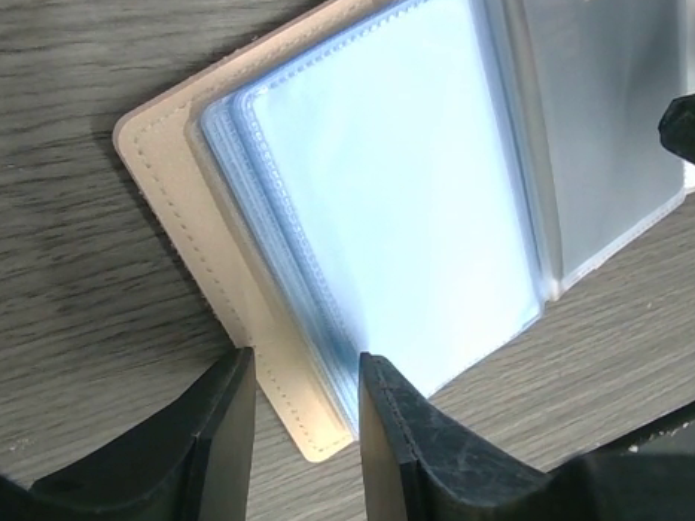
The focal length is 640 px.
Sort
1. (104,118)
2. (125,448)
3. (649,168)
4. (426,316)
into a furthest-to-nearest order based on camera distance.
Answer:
(649,168), (426,316), (104,118), (125,448)

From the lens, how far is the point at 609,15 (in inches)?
6.32

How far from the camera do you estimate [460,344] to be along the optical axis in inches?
6.82

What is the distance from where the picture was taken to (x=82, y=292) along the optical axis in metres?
0.13

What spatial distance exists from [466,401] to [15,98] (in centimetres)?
14.7

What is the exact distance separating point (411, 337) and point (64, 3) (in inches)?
4.15

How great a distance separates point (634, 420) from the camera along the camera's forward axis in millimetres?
252

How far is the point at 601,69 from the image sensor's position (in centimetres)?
16.5

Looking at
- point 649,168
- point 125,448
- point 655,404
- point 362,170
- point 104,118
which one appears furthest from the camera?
point 655,404

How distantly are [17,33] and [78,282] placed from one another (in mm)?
46

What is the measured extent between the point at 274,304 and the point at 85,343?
0.04 m

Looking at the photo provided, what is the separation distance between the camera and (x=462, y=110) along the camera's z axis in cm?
14.7

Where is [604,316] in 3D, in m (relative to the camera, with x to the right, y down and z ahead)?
(0.085, 0.019, 0.217)

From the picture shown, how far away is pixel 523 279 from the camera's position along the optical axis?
177 millimetres

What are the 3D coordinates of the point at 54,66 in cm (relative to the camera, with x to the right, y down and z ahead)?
(-5.1, -3.4, 11.0)

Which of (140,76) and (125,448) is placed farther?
(140,76)

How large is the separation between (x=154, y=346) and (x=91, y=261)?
0.02 meters

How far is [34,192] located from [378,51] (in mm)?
72

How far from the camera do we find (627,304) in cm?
22.1

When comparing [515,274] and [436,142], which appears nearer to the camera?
[436,142]

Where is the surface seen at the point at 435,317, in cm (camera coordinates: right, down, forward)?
(2.2, 1.5, 16.5)

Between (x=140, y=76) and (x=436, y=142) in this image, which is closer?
(x=140, y=76)

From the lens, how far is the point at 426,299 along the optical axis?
0.16m
